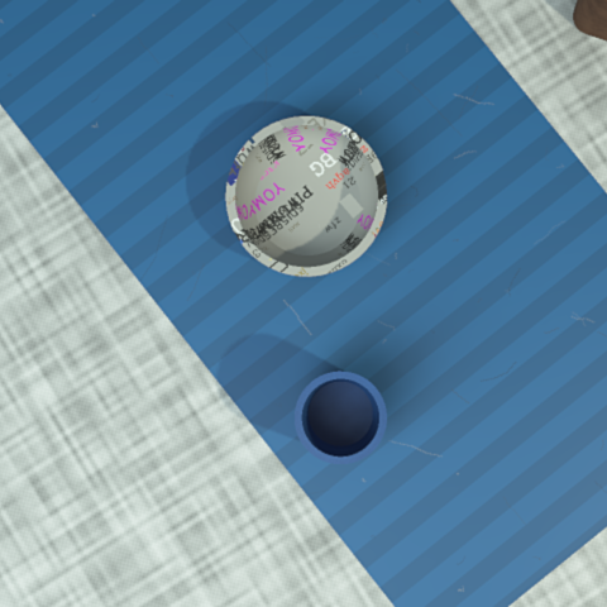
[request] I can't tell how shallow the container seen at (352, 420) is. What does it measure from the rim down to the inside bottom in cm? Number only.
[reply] 4.5
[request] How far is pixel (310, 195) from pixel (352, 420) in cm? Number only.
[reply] 10.9
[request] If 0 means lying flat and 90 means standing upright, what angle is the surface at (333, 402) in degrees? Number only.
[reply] 0
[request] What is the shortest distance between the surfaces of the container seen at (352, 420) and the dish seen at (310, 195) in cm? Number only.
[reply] 4.5
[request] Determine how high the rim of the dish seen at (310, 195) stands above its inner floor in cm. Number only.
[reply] 2.2
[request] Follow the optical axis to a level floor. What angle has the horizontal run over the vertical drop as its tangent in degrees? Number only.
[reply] 4
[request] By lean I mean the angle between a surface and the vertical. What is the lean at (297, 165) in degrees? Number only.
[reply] 90
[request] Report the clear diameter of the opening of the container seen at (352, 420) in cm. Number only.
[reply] 3.4
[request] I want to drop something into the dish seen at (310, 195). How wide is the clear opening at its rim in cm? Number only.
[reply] 6.6
